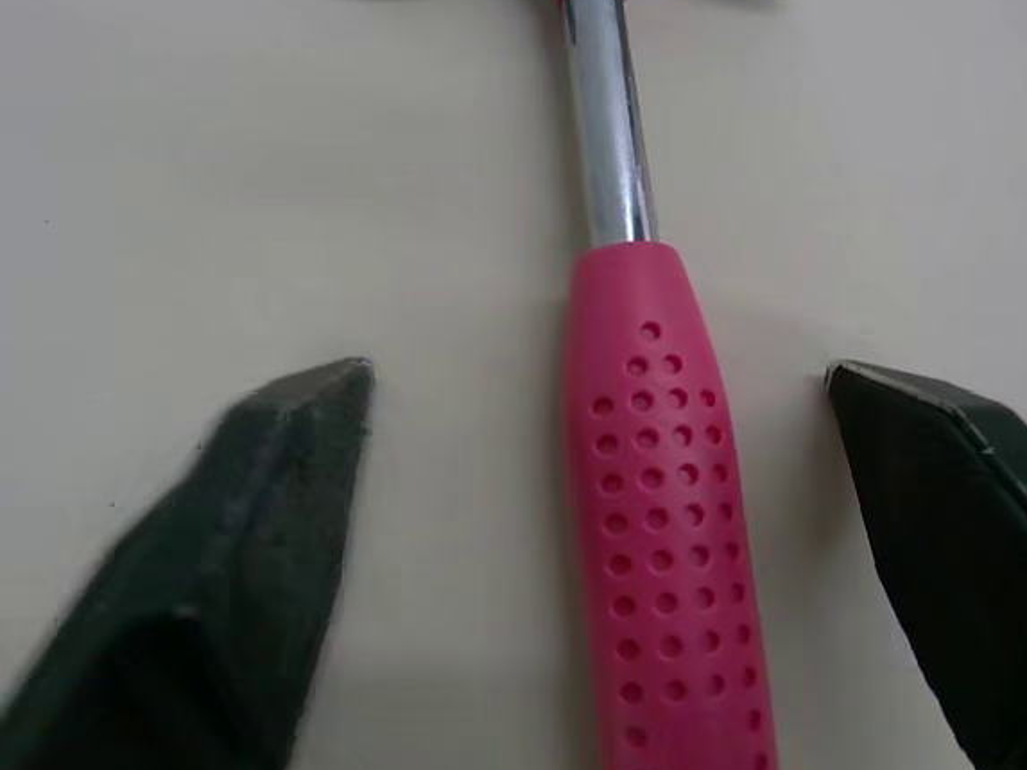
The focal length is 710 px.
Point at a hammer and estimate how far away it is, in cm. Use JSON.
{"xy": [651, 453], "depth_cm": 8.5}
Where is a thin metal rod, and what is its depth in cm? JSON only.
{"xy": [619, 201], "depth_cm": 9.7}
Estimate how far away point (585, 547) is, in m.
0.086
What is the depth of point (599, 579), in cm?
8.3
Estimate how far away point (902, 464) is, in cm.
7.9
